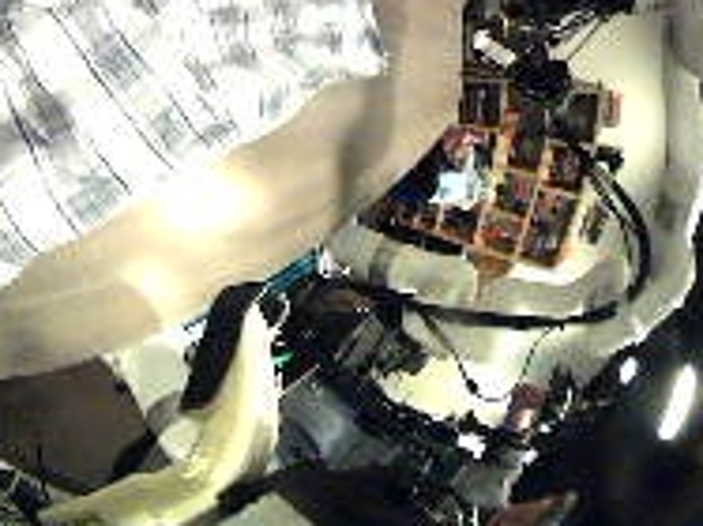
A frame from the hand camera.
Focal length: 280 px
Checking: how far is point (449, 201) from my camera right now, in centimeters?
I'd estimate 179.0 centimeters.

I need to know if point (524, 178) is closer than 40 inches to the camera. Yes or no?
No.

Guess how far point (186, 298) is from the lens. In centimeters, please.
Looks like 32.4 centimeters.

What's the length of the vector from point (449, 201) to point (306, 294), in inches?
They're about 53.1 inches apart.

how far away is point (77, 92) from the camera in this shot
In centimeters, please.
Approximately 9.3 centimeters.

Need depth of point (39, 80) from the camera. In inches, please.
Close to 2.8 inches.

